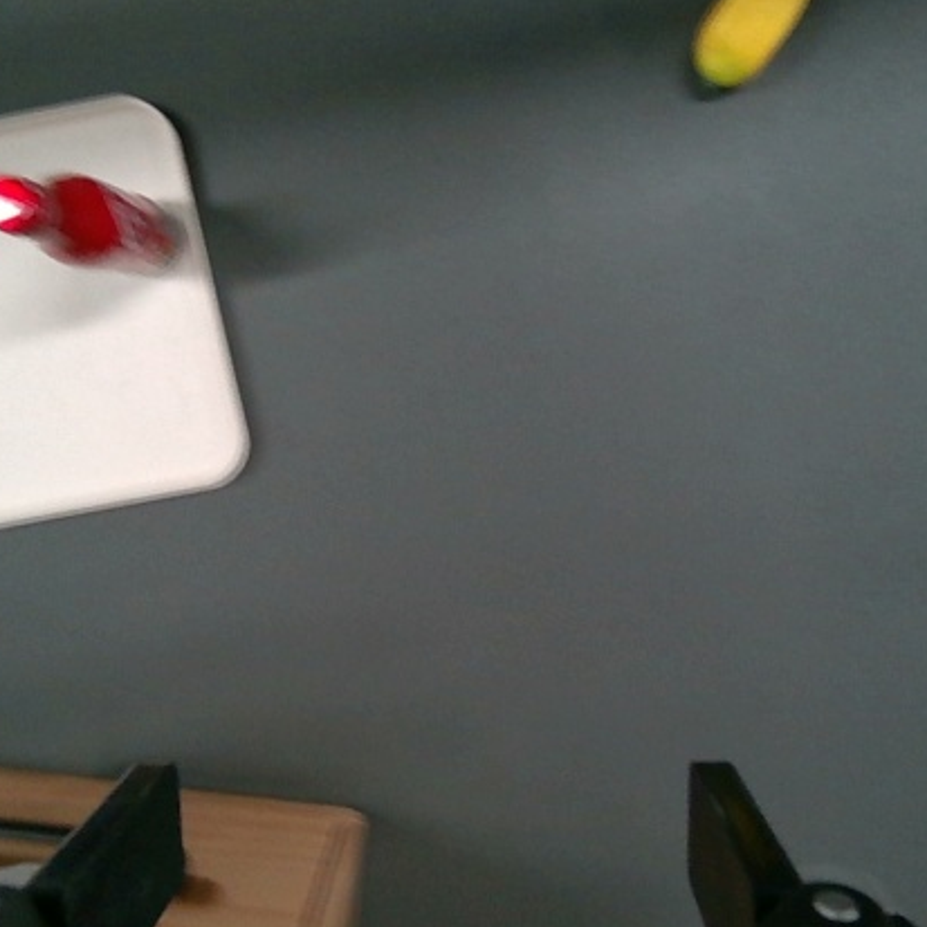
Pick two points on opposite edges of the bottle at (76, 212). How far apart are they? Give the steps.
Physical span ≈ 4.6 cm
Opposite edges: (71, 264), (80, 176)
Span in the image = √((80 - 71)² + (264 - 176)²) = 88 px
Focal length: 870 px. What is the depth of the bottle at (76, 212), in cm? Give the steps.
Depth = focal length × physical span / span in the image = 870 × 4.6 / 88 = 45.5 cm
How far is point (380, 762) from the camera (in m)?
0.655
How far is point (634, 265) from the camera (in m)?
0.593
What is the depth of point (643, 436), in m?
0.615
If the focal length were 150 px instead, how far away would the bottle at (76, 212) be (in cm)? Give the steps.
Depth = focal length × physical span / span in the image = 150 × 4.6 / 88 = 7.8 cm
